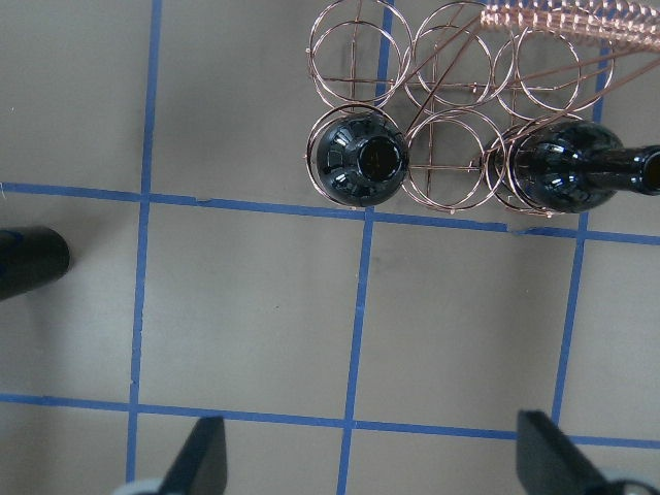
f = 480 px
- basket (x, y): (455, 72)
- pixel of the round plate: no round plate in view
